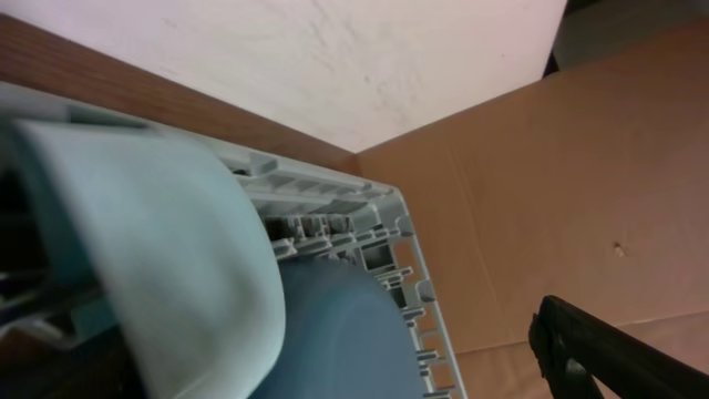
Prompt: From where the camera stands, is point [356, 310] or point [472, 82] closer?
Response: point [356, 310]

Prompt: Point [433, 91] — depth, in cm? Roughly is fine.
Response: approx. 52 cm

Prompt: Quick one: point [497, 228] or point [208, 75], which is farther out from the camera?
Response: point [497, 228]

